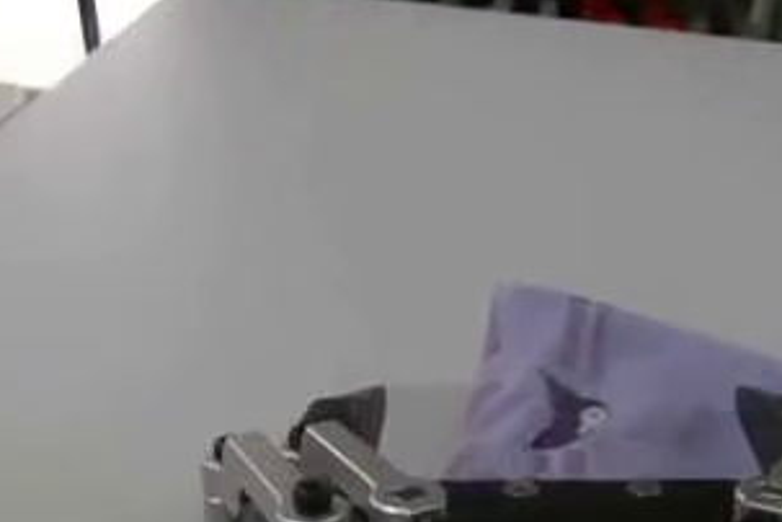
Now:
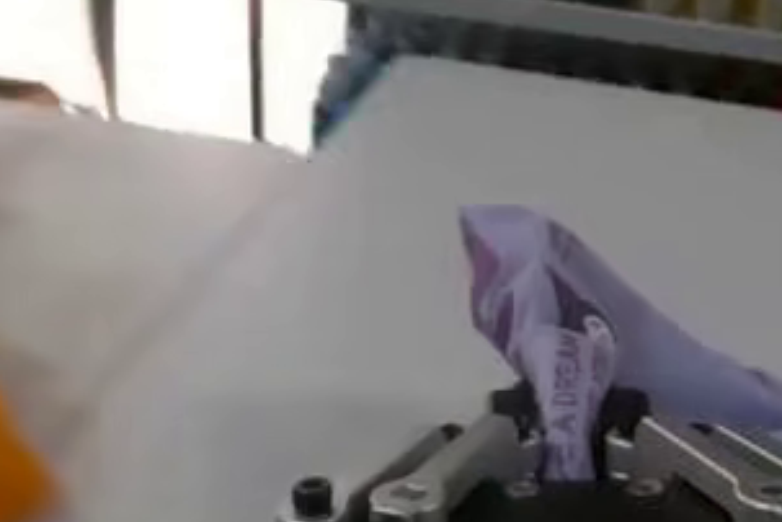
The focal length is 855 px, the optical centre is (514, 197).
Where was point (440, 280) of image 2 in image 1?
[159, 218]
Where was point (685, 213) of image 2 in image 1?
[451, 132]
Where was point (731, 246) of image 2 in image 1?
[492, 164]
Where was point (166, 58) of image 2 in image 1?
out of view
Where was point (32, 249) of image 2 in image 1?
out of view
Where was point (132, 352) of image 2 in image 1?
out of view
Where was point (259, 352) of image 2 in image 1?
out of view
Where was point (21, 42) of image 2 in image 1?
out of view
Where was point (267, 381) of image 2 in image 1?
out of view
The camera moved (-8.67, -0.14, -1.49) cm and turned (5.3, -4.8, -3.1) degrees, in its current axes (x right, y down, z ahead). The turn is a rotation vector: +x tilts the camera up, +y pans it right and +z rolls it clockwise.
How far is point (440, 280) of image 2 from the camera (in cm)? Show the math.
Same point in image 1: (159, 218)
Lens distortion: small
Corrected for the turn = (159, 218) rotated by (-5.3, 4.8, 3.1) degrees = (236, 279)
Shift in x = 236 - 440 = -204 px
Pixels from centre = 236 - 514 = -278 px
Depth = (focal length · move right - pixels from centre · move ahead) / shift = (855 · (-8.67) - (-278) · (-1.49)) / (-204) = (-7412.85 - 414.22) / (-204) = -7827.07 / (-204) = 38.4 cm
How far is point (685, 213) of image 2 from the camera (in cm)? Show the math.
Same point in image 1: (451, 132)
Lens distortion: small
Corrected for the turn = (451, 132) rotated by (-5.3, 4.8, 3.1) degrees = (524, 210)
Shift in x = 524 - 685 = -161 px
Pixels from centre = 524 - 514 = 10 px
Depth = (focal length · move right - pixels from centre · move ahead) / shift = (855 · (-8.67) - 10 · (-1.49)) / (-161) = (-7412.85 - (-14.9)) / (-161) = -7397.95 / (-161) = 45.9 cm
